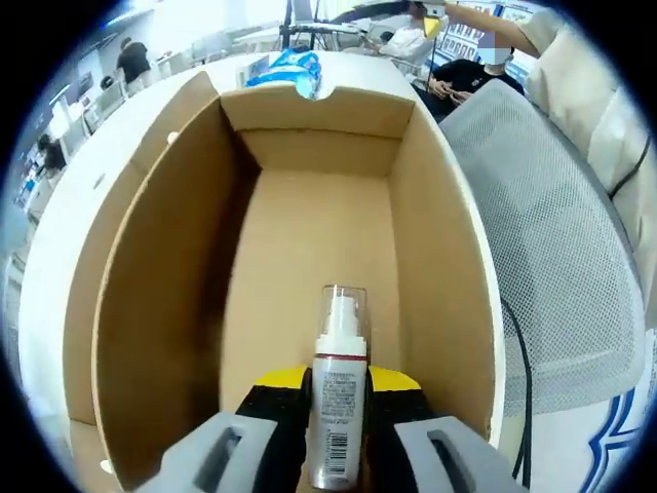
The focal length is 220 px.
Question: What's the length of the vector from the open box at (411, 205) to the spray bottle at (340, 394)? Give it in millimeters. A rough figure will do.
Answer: 128 millimetres.

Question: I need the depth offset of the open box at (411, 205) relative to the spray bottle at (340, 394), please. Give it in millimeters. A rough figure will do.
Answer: 50 millimetres.

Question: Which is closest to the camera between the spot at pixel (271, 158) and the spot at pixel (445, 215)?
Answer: The spot at pixel (445, 215).

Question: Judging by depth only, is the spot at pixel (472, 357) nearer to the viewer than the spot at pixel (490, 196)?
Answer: Yes.

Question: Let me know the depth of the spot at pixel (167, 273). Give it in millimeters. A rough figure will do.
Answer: 93 millimetres.

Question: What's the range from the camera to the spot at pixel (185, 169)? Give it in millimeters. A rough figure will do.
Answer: 98 millimetres.

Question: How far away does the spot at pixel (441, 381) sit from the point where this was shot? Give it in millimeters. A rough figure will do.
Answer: 87 millimetres.

